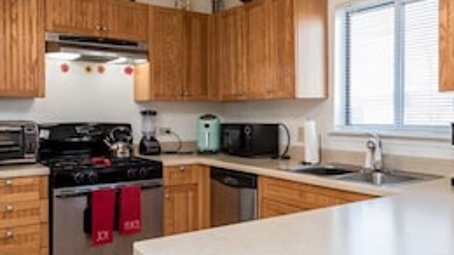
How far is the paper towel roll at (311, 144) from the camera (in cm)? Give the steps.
Opposite edges: (310, 119), (312, 164)
Real size ~ 34.2 cm
Size in the image = sqrt((312 - 310)**2 + (164 - 119)**2) = 45 px
Focal length ~ 450 px
Distance from the camera = focal length * real size / size in the image = 450 * 34.2 / 45 = 342.0 cm
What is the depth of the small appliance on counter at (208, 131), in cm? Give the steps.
Opposite edges: (209, 113), (208, 153)
Real size ~ 36.2 cm
Size in the image = sqrt((209 - 208)**2 + (153 - 113)**2) = 40 px
Distance from the camera = focal length * real size / size in the image = 450 * 36.2 / 40 = 407.3 cm
